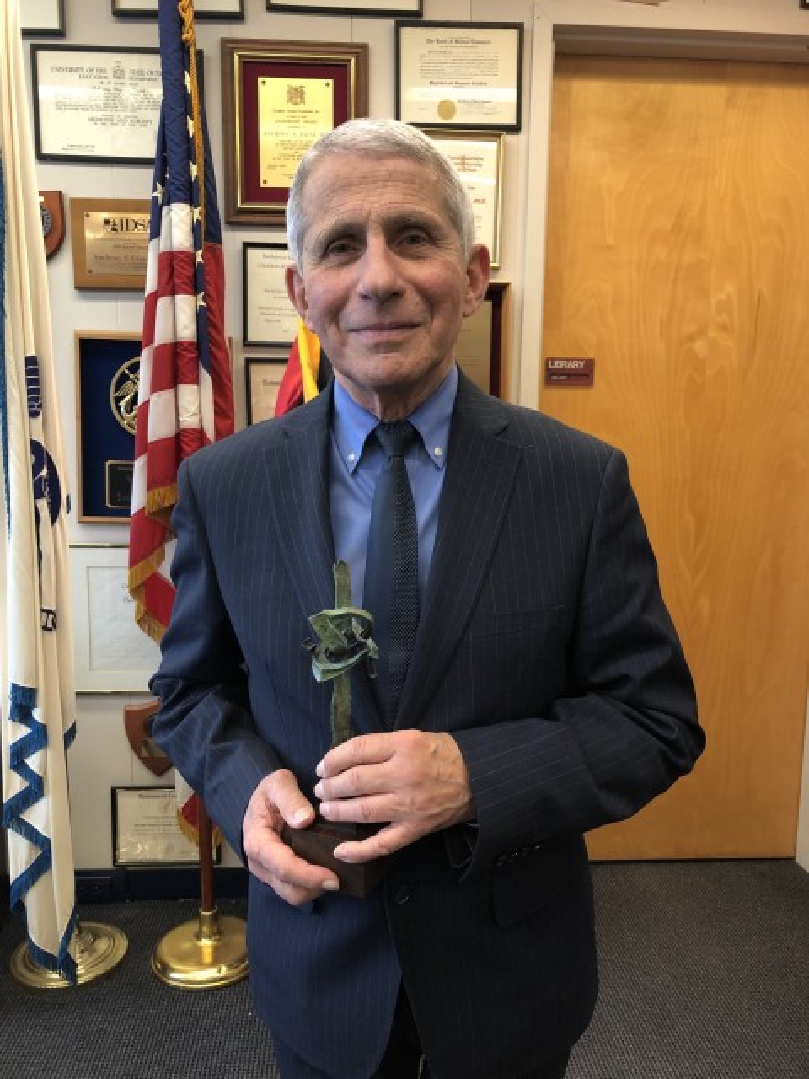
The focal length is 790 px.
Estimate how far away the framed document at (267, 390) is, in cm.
222.3
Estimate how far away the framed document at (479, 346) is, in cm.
221.3
